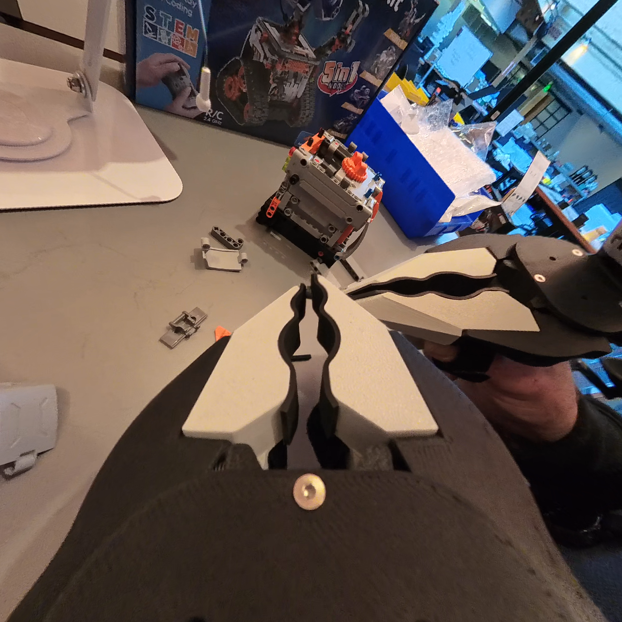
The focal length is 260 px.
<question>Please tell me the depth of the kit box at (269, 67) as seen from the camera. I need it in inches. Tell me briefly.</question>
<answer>The kit box at (269, 67) sits about 12.2 in away.</answer>
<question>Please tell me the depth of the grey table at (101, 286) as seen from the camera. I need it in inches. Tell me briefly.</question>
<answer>The grey table at (101, 286) sits about 7.4 in away.</answer>
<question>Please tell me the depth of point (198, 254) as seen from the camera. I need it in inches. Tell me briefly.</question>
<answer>Point (198, 254) sits about 9.5 in away.</answer>
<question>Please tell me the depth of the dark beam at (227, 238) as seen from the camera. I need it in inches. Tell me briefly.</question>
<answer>The dark beam at (227, 238) sits about 10.2 in away.</answer>
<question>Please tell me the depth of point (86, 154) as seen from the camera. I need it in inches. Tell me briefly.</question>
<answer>Point (86, 154) sits about 9.0 in away.</answer>
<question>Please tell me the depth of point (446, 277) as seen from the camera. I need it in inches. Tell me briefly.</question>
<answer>Point (446, 277) sits about 6.2 in away.</answer>
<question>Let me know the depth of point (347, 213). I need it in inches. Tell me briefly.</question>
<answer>Around 10.0 in.</answer>
